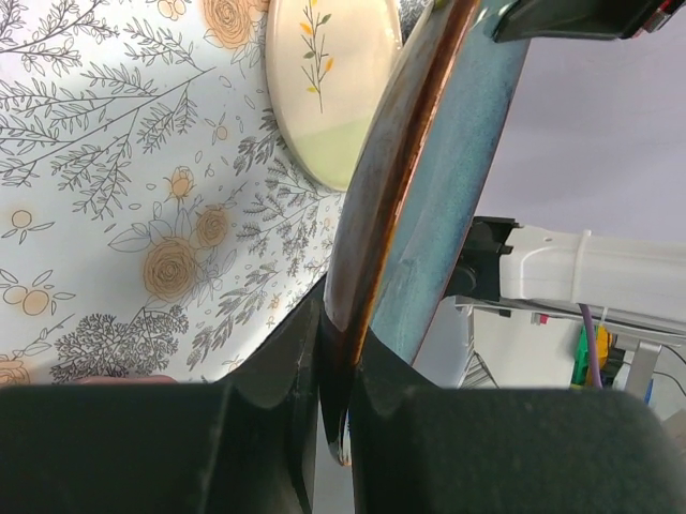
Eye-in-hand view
In this image, the depth of the surface at (147, 150) is roughly 24.3 centimeters.
The surface at (150, 292) sits 26.0 centimeters from the camera.
Given the surface at (440, 396) and the surface at (176, 347), the farther one from the lens is the surface at (176, 347).
The difference in camera distance, the surface at (221, 311) minus the surface at (170, 263), is 4.3 centimeters.
The surface at (645, 131) lies at roughly 54.1 centimeters from the camera.
